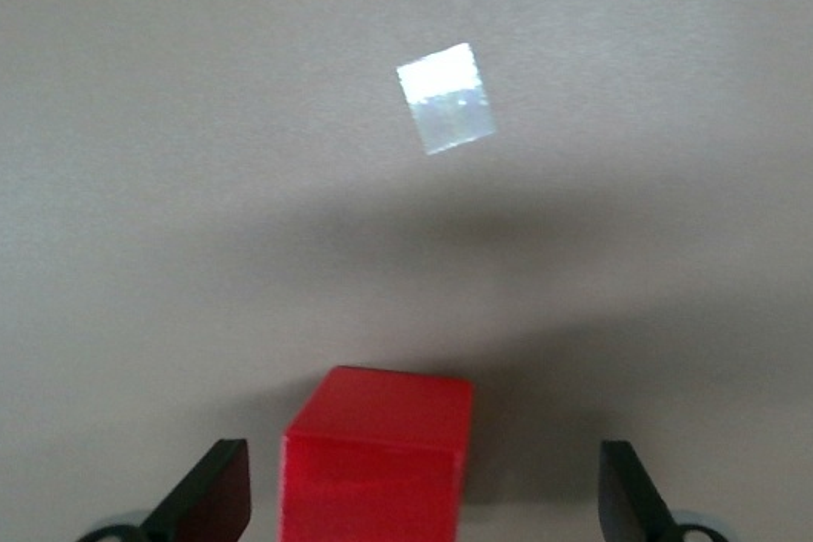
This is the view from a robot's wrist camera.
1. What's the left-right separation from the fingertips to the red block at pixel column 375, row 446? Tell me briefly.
Roughly 14 mm left.
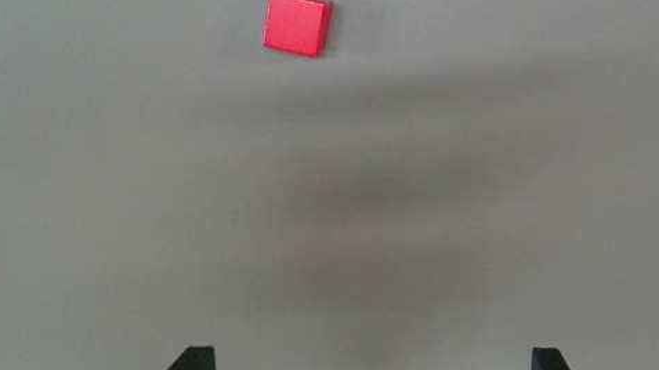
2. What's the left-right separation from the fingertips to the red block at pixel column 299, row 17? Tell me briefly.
Roughly 85 mm left.
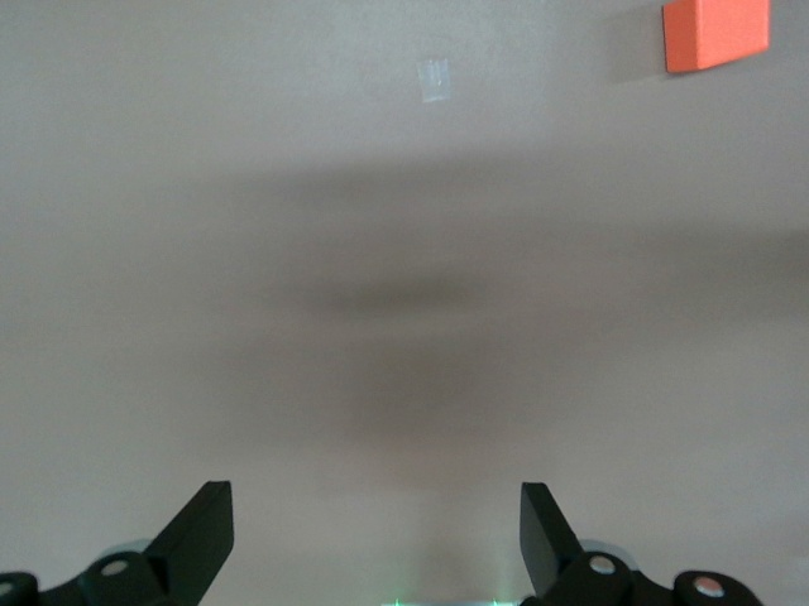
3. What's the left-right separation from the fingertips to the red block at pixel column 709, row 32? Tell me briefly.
Roughly 224 mm right.
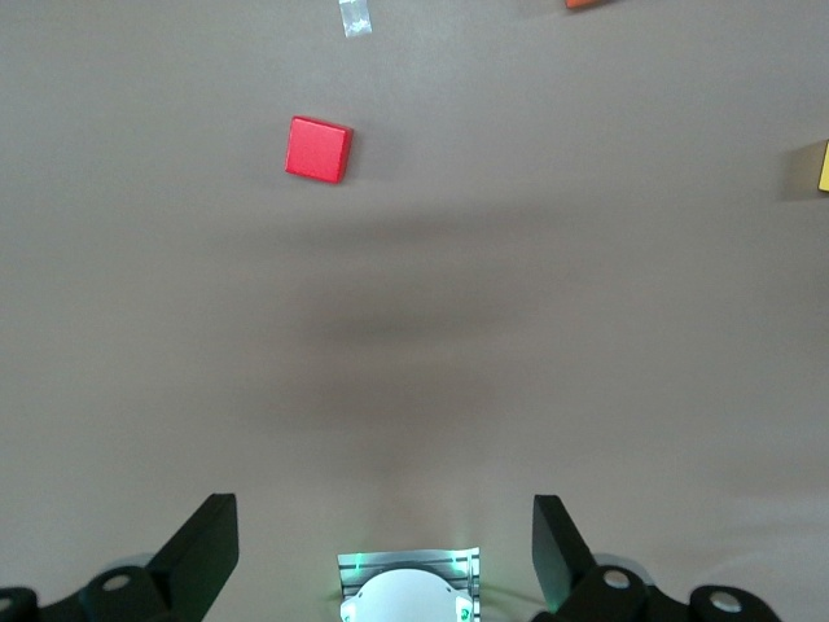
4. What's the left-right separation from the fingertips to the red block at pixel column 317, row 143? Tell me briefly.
Roughly 79 mm left.
